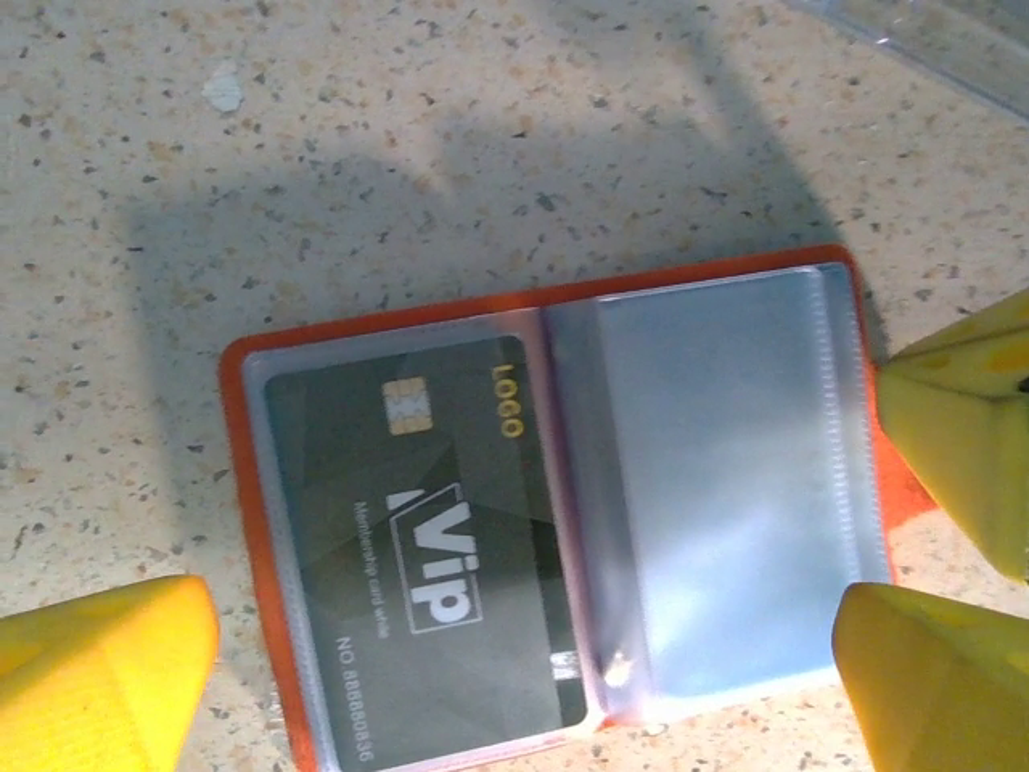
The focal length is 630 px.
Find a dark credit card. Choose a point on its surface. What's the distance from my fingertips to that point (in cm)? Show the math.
Where the fingertips would meet: pixel (522, 615), depth ~ 9.3 cm
Dark credit card: pixel (409, 454), depth ~ 12.9 cm
Ahead = object depth - fingertip depth = 12.9 - 9.3 = 3.6 cm
Right of the fingertips ~ -2.3 cm
Down from the fingertips ~ -2.0 cm
Total distance = sqrt(ahead**2 + right**2 + down**2) = sqrt(3.6**2 + (-2.3)**2 + (-2.0)**2) = 4.7 cm
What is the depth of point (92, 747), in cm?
6.9
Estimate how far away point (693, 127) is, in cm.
14.6
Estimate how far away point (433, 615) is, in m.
0.13
